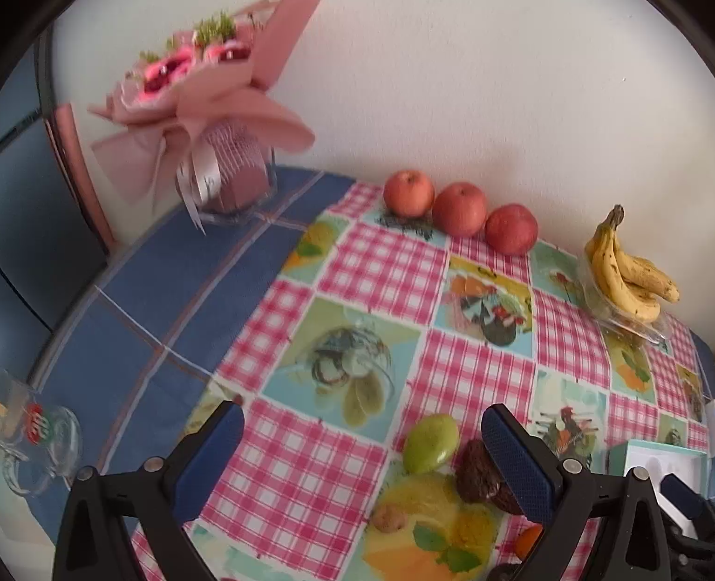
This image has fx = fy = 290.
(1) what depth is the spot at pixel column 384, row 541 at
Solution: I'd say 14.8 centimeters.
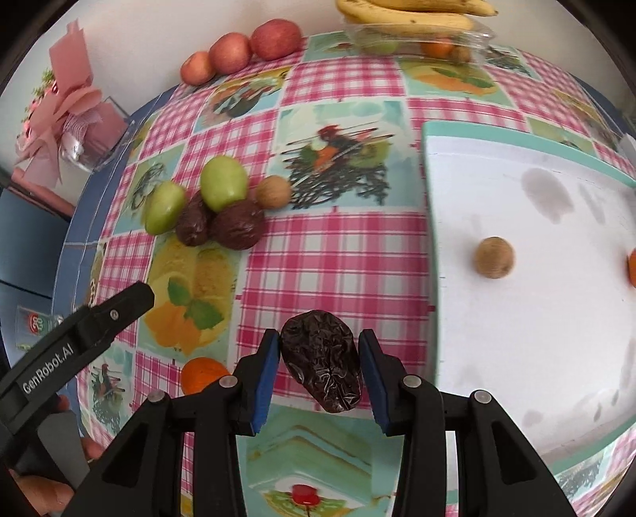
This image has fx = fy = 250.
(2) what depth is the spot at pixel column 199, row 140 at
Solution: I'd say 22.4 centimeters.
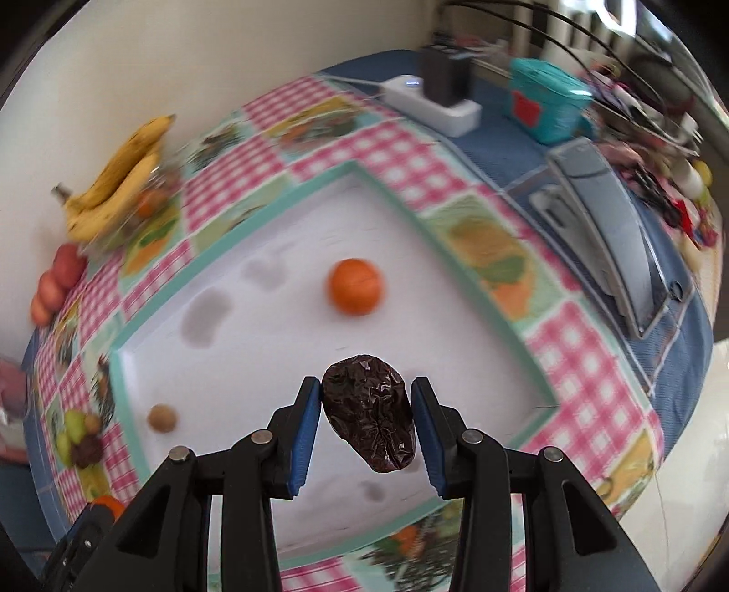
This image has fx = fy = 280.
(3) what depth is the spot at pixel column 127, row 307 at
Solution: I'd say 22.8 centimeters.
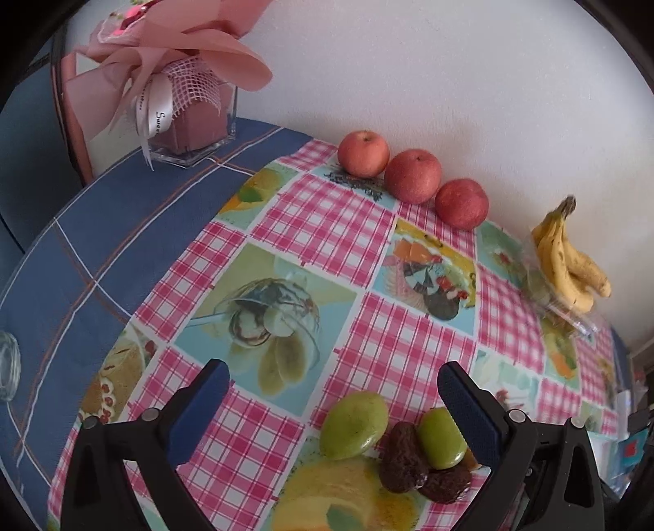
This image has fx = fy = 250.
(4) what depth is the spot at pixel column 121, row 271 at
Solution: I'd say 17.9 centimeters.
